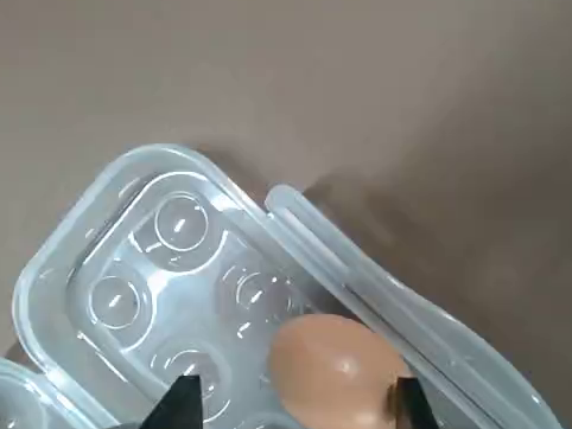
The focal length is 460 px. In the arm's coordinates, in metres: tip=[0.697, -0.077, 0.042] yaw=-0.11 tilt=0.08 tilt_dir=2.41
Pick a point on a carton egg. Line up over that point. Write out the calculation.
Carton egg: pixel (335, 379)
Going straight down, the gripper lands at: (303, 384)
Offset right in the picture ~ 0.011 m
Offset up in the picture ~ 0.003 m
Picture right, in the arm's axes = (cos(yaw), sin(yaw)) = (cos(-0.11), sin(-0.11)) = (0.994, -0.110)
Picture up, in the arm's axes = (-sin(yaw), cos(yaw)) = (0.110, 0.994)
Move = offset right * picture right + offset up * picture up = 0.011 * (0.994, -0.110) + 0.003 * (0.110, 0.994) = (0.011, 0.002) m
Goal = tip + move = (0.697, -0.077) + (0.011, 0.002) = (0.708, -0.075) m
Distance to move = sqrt(0.011**2 + 0.002**2) = 0.011 m
Lined up to begin with (within 0.02 m)? 0.011 < 0.02, so yes
